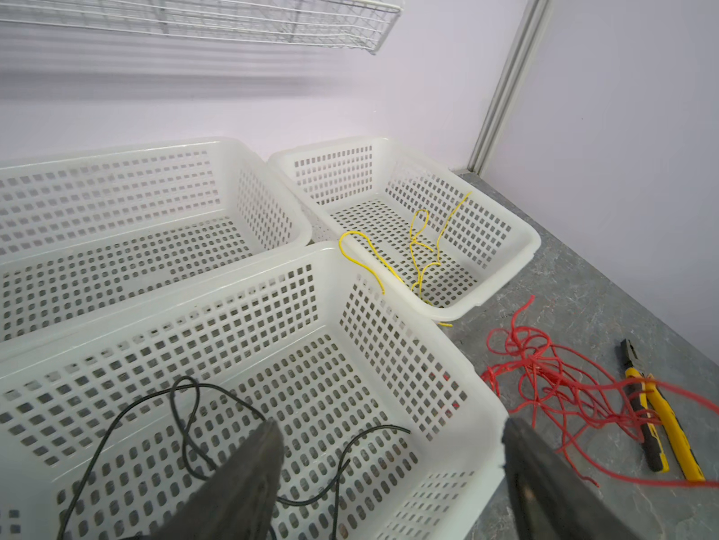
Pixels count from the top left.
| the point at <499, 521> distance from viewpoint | 28 centimeters |
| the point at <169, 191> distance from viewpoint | 47 centimeters |
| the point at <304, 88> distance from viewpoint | 49 centimeters |
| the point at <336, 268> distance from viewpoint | 36 centimeters |
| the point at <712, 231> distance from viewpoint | 45 centimeters |
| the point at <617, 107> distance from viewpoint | 51 centimeters |
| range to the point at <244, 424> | 31 centimeters |
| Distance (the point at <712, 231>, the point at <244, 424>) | 73 centimeters |
